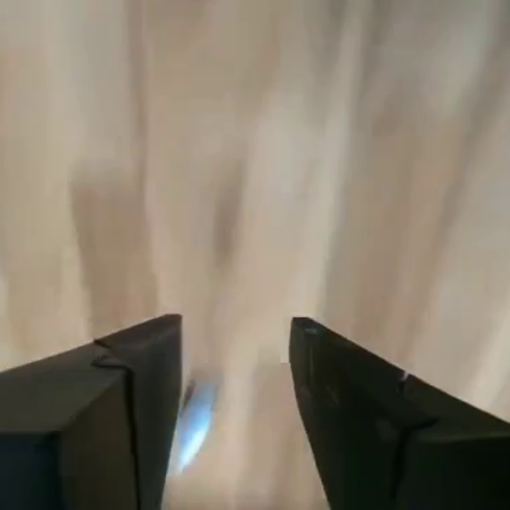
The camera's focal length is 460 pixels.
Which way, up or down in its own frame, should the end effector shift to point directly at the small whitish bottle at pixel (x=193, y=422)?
down

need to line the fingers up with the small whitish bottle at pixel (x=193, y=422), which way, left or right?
left

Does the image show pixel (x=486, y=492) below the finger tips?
yes

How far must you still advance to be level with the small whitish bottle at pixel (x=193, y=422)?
15.8 centimetres

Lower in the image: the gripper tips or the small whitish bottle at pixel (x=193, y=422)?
the small whitish bottle at pixel (x=193, y=422)

